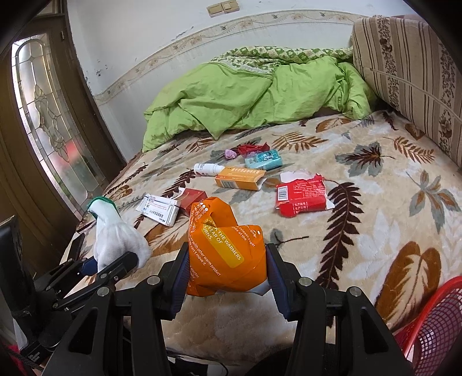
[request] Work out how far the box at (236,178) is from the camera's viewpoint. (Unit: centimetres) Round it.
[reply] 35 cm.
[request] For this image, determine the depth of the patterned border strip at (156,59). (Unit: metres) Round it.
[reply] Roughly 0.77 m from the viewpoint.
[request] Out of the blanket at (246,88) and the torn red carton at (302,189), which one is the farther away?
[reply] The blanket lies farther out.
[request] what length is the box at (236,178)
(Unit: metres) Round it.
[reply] Estimated 0.10 m.
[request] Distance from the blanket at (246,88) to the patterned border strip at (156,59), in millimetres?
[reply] I'd say 684 mm.
